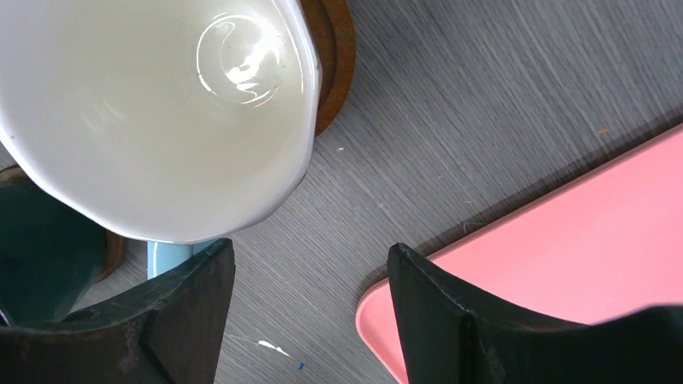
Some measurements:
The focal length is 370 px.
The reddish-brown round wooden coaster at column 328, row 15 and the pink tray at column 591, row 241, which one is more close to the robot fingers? reddish-brown round wooden coaster
